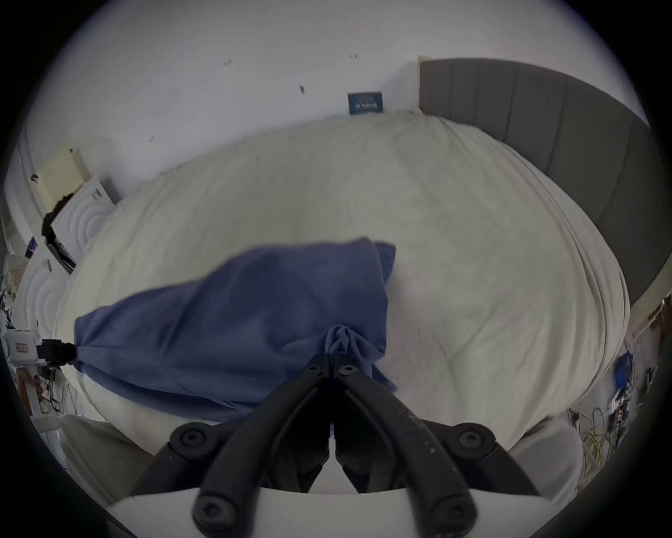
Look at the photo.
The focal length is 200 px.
Check: point 412,229 nearer than 10 centimetres to camera? Yes or no? Answer: no
For this image, determine the depth of point 262,340. Use centimetres. Digits only. Answer: 12.9
Is point 251,163 nearer the camera than point 494,300, or is it the reverse? Answer: point 494,300
Of point 196,199 and point 185,222, which is a longer way from the camera? Answer: point 196,199
the depth at point 462,323, in centimetres? Digits only. Answer: 14.9
How far are point 251,163 and point 412,229 from each other, in centimetres? Digits only. Answer: 44.6
